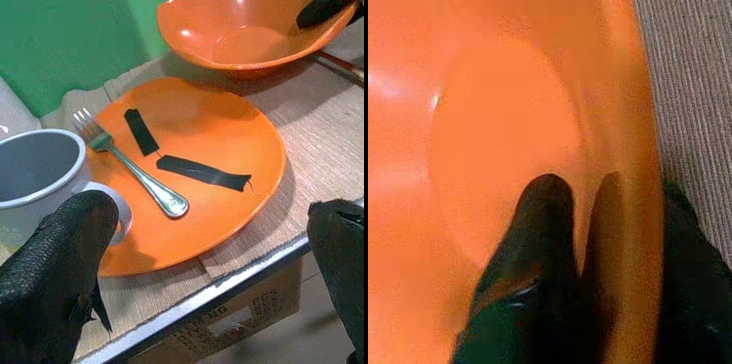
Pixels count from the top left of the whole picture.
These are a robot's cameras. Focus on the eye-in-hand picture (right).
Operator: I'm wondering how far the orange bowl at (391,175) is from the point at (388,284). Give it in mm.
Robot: 48 mm
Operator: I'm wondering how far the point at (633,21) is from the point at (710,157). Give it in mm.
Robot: 66 mm
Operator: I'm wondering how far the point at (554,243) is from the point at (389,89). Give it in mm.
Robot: 132 mm
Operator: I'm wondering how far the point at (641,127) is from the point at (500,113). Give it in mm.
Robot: 89 mm
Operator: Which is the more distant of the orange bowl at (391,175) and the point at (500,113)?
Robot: The orange bowl at (391,175) is the farther one.
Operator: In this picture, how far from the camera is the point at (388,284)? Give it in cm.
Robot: Approximately 18.4 cm.
